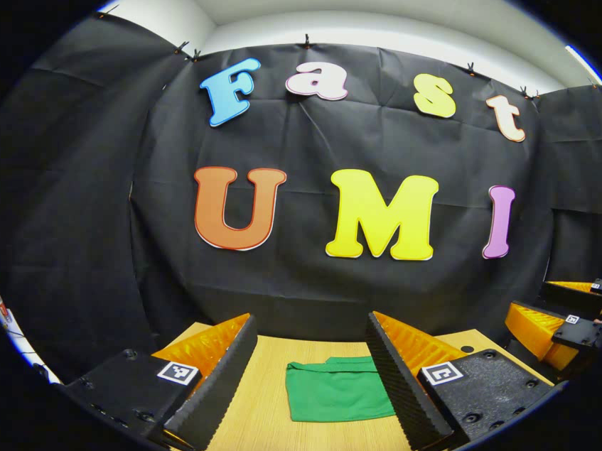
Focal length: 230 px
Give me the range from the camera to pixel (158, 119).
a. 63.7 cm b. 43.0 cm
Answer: a
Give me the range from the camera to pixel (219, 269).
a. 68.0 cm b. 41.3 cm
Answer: a
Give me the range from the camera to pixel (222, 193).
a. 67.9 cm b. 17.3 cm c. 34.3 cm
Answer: a
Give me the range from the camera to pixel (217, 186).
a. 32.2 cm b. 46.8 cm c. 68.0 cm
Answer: c
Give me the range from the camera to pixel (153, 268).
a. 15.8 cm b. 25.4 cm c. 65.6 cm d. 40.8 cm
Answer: c
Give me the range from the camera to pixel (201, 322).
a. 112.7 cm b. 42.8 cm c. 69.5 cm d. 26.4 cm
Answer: c
